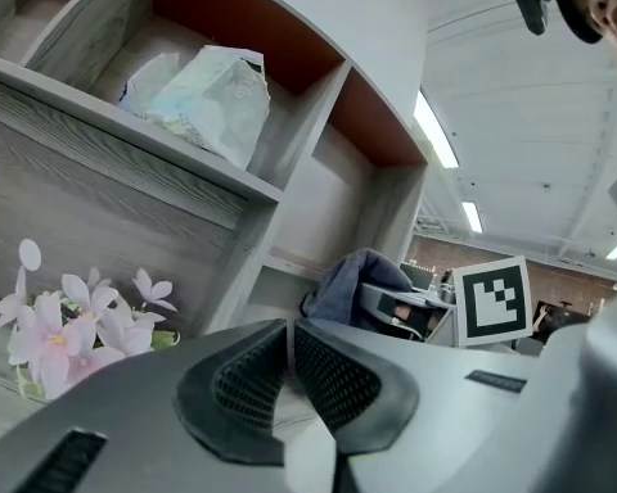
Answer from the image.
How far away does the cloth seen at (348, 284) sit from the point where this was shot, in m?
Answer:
approx. 0.200 m
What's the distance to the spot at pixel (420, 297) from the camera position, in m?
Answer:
approx. 0.181 m
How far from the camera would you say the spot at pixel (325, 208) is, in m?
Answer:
approx. 0.383 m
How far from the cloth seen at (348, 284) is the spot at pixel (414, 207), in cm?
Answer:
approx. 23.8 cm
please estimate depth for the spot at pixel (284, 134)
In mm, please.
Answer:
approx. 256 mm
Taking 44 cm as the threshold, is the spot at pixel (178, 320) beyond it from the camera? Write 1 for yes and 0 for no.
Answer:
0
